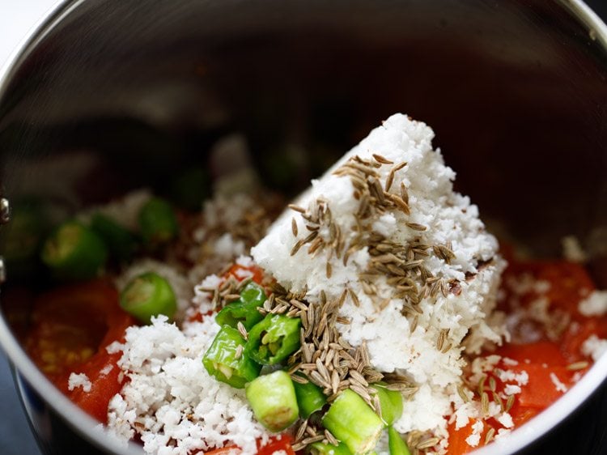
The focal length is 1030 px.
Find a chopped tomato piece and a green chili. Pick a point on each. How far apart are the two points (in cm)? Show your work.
Chopped tomato piece: pixel (79, 340), depth ≈ 21.6 cm
Green chili: pixel (74, 252), depth ≈ 21.9 cm
Difference across the image ≈ 1.9 cm
Depth difference = 21.9 - 21.6 = 0.3 cm
Total distance = sqrt(difference across the image^2 + depth difference^2) = sqrt(1.9^2 + 0.3^2) = 1.9 cm
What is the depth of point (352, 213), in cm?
18.4
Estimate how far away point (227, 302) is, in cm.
19.8
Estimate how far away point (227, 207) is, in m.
0.239
